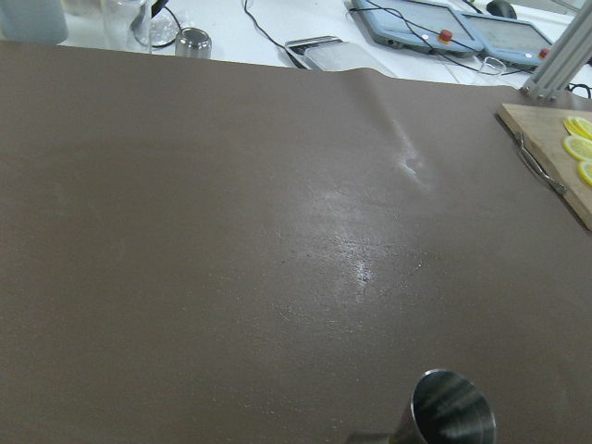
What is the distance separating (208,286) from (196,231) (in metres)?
0.06

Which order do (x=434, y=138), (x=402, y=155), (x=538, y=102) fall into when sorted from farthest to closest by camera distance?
(x=538, y=102), (x=434, y=138), (x=402, y=155)

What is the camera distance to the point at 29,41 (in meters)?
0.52

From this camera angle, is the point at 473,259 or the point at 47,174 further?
the point at 473,259

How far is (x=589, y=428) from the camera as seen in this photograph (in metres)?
0.37

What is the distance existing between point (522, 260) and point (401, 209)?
0.15 meters

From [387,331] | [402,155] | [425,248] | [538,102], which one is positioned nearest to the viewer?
[387,331]

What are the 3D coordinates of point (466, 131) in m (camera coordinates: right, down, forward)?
(0.249, -0.136, 0.631)

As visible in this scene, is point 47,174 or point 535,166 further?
point 535,166

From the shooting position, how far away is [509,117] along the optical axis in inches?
26.17

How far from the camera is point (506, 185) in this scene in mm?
571

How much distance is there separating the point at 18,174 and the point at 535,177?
0.62 metres

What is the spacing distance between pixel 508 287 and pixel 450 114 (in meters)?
0.30

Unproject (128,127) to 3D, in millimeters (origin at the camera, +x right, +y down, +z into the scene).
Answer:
(-176, -102, 450)

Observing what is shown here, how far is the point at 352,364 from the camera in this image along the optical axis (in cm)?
35.1

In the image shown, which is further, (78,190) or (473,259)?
(473,259)

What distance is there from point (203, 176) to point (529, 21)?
4.519ft

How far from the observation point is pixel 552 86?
73.6 centimetres

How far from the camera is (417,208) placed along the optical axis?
0.49 metres

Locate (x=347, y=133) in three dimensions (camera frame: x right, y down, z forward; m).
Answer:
(0.065, -0.116, 0.548)

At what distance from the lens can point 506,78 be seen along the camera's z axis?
100.0cm

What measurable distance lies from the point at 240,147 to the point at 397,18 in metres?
0.73

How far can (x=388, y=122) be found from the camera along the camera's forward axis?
591 millimetres
